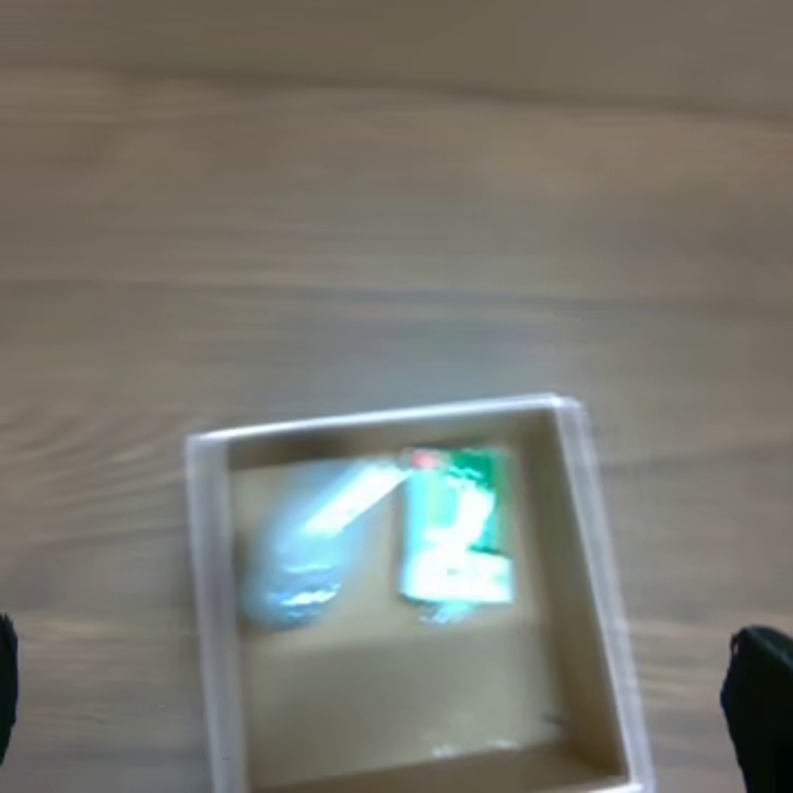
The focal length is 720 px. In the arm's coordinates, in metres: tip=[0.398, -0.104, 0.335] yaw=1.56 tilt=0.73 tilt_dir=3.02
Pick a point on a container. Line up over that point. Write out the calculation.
Container: pixel (364, 703)
Going straight down, the gripper lands at: (315, 608)
Offset right in the picture ≈ 0.031 m
Offset up in the picture ≈ -0.054 m
Picture right, in the arm's axes = (cos(yaw), sin(yaw)) = (cos(1.56), sin(1.56)) = (0.011, 1.000)
Picture up, in the arm's axes = (-sin(yaw), cos(yaw)) = (-1.000, 0.011)
Move = offset right * picture right + offset up * picture up = 0.031 * (0.011, 1.000) + (-0.054) * (-1.000, 0.011) = (0.054, 0.030) m
Goal = tip + move = (0.398, -0.104) + (0.054, 0.030) = (0.452, -0.074) m
Distance to move = sqrt(0.054^2 + 0.030^2) = 0.062 m
Lined up before moving (within 0.02 m)? 0.062 >= 0.02, so no
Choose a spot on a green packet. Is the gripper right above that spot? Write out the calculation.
Green packet: pixel (457, 565)
Going straight down, the gripper lands at: (315, 608)
Offset right in the picture ≈ 0.086 m
Offset up in the picture ≈ 0.026 m
Picture right, in the arm's axes = (cos(yaw), sin(yaw)) = (cos(1.56), sin(1.56)) = (0.011, 1.000)
Picture up, in the arm's axes = (-sin(yaw), cos(yaw)) = (-1.000, 0.011)
Move = offset right * picture right + offset up * picture up = 0.086 * (0.011, 1.000) + 0.026 * (-1.000, 0.011) = (-0.025, 0.086) m
Goal = tip + move = (0.398, -0.104) + (-0.025, 0.086) = (0.373, -0.018) m
Distance to move = sqrt((-0.025)^2 + 0.086^2) = 0.090 m
Lined up (within 0.02 m)? 0.090 >= 0.02, so no
